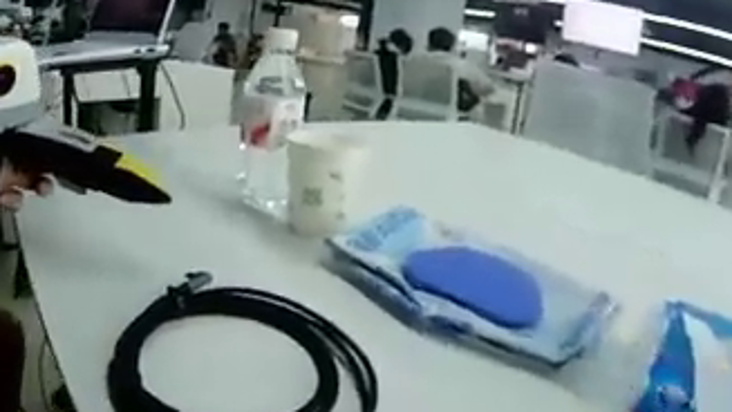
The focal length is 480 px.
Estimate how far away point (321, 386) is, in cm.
23.2
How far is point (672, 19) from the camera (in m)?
3.847
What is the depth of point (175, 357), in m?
0.244
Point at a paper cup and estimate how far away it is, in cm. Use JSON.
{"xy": [327, 162], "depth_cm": 39.2}
